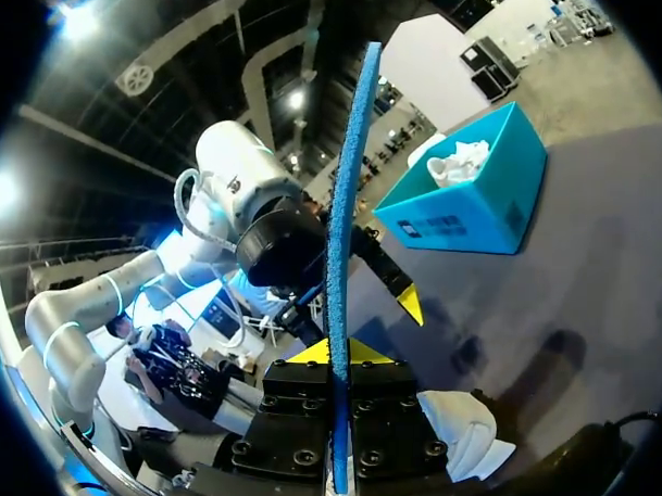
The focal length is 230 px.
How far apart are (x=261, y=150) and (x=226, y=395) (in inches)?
59.47

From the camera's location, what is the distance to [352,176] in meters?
0.074

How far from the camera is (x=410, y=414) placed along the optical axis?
5.8 centimetres

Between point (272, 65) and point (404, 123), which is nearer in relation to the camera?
point (272, 65)

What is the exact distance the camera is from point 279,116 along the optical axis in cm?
632.1

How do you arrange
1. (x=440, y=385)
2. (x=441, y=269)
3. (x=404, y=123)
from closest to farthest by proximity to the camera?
1. (x=440, y=385)
2. (x=441, y=269)
3. (x=404, y=123)

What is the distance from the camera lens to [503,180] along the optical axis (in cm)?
25.6

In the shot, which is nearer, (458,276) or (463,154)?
(458,276)

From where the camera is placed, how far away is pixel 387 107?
20.337 ft

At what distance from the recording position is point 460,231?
0.352 m

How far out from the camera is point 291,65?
16.006ft

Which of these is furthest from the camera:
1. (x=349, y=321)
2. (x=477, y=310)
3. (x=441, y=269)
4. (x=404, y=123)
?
(x=404, y=123)

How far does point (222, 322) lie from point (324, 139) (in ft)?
21.252

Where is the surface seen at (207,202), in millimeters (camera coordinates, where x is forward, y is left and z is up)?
(294, 180, 67)

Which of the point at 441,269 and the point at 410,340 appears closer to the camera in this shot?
the point at 410,340

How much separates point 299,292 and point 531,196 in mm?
402

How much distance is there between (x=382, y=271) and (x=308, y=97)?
26.347 ft

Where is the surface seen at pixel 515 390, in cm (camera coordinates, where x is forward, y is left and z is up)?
(14.2, -18.9, -14.6)

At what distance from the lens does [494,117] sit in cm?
35.1

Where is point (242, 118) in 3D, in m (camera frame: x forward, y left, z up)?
(5.354, 2.499, 3.633)

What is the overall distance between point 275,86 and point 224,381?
6811 mm

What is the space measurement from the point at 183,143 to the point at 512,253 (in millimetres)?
6314

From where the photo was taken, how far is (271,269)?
18.2cm
